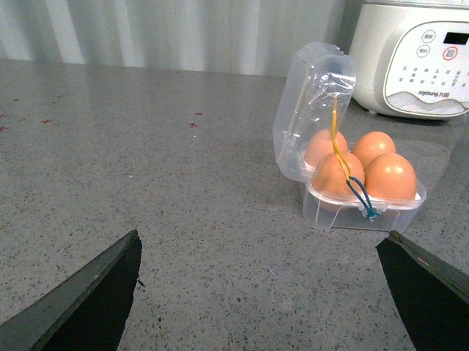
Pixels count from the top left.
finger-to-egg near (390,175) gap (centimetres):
18.3
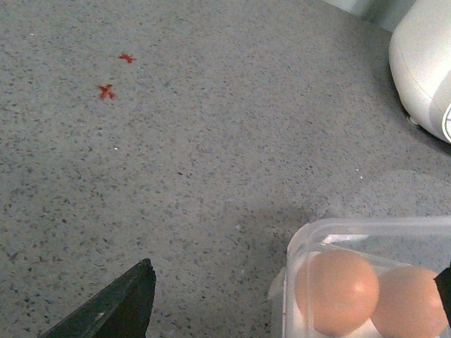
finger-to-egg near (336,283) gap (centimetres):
6.8
